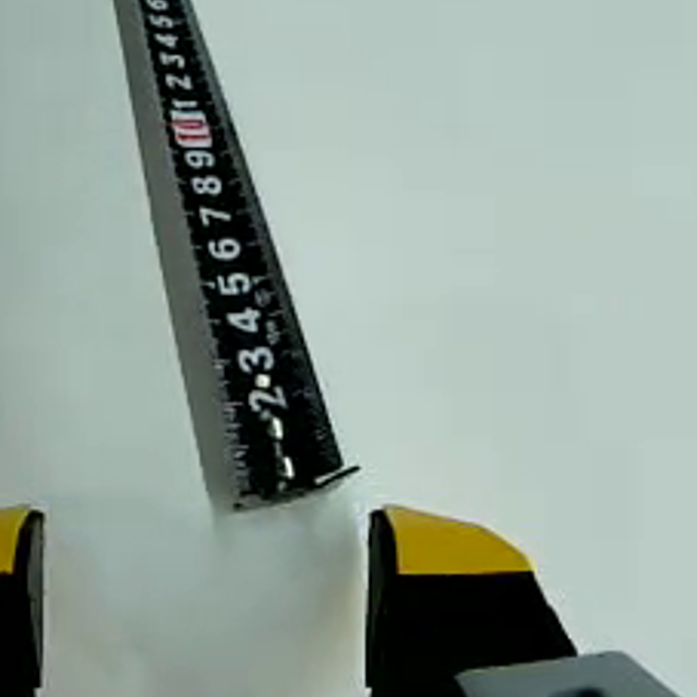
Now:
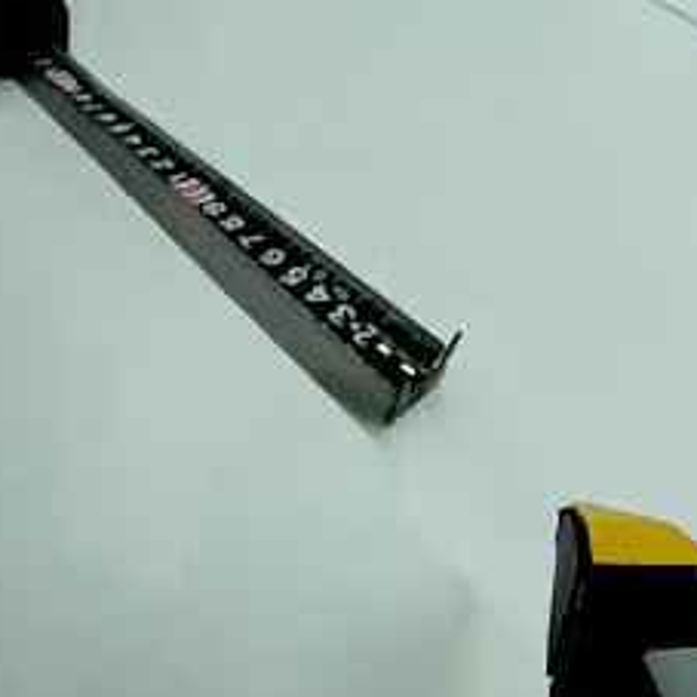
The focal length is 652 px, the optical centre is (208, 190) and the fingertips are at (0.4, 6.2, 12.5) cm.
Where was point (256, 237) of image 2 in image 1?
[221, 216]
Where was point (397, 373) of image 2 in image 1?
[270, 466]
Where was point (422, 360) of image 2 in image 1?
[308, 466]
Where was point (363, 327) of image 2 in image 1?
[271, 387]
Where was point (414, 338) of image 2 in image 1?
[316, 433]
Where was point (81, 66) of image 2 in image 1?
out of view
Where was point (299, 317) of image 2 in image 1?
[202, 341]
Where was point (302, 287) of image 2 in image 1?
[234, 302]
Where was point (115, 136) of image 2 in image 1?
[149, 29]
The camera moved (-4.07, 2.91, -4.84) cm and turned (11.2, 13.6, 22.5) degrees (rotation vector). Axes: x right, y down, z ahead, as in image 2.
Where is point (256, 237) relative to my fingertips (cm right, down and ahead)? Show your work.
Match in image 1: (221, 216)
Lens distortion: small
Without the rotation = (221, 216) rotated by (-11.2, -13.6, -22.5) degrees = (101, 369)
Parallax in x = 101 − 256 = -155 px
Pixels from centre = 101 − 208 = -107 px
Depth = (focal length × move right − pixels from centre × move ahead) ÷ parallax = (652 × (-4.07) − (-107) × (-4.84)) ÷ (-155) = (-2653.64 − 517.88) ÷ (-155) = -3171.52 ÷ (-155) = 20.5 cm
Right of the camera = (x − centre x) × depth ÷ focal length = (256 − 208) × 20.5 ÷ 652 = 1.5 cm
Down from the camera = (y − centre y) × depth ÷ focal length = (237 − 190) × 20.5 ÷ 652 = 1.5 cm
From the fingertips = (right, down, depth) − fingertips = (1.5, 1.5, 20.5) − (0.4, 6.2, 12.5) = (1.1, -4.7, 8.0) cm
If I closed now, would that point be between the fingertips? no
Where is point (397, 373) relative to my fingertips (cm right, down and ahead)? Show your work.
Match in image 1: (270, 466)
Lens distortion: large, but it has little effect on this depth
Without the rotation = (270, 466) rotated by (-11.2, -13.6, -22.5) degrees = (254, 604)
Parallax in y = 604 − 373 = 231 px
Pixels from centre = 604 − 190 = 414 px
Depth = (focal length × move down − pixels from centre × move ahead) ÷ parallax = (652 × 2.91 − 414 × (-4.84)) ÷ 231 = (1897.32 − (-2003.76)) ÷ 231 = 3901.08 ÷ 231 = 16.9 cm
Right of the camera ≈ 5.2 cm
Down from the camera ≈ 5.0 cm
From the fingertips = (right, down, depth) − fingertips = (5.2, 5.0, 16.9) − (0.4, 6.2, 12.5) = (4.8, -1.2, 4.4) cm
If I closed now, would that point be between the fingertips? no
